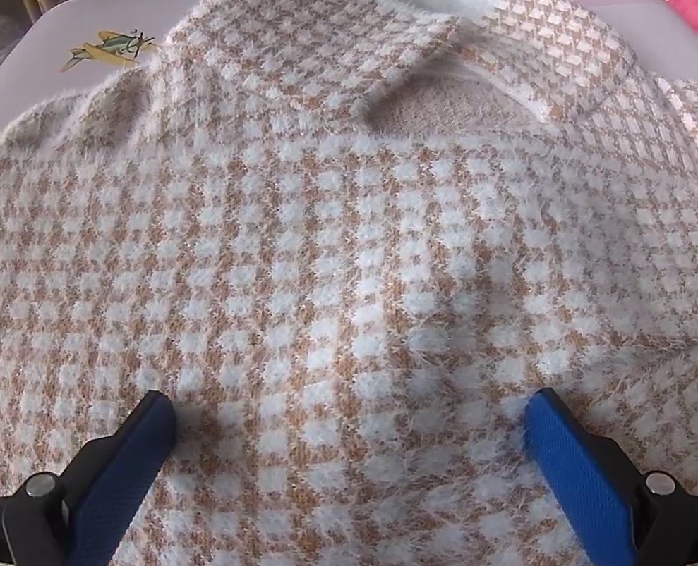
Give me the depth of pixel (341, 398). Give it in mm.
106mm
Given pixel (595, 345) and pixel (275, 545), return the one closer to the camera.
Pixel (275, 545)
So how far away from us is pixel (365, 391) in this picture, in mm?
106mm
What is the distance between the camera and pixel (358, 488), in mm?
94mm
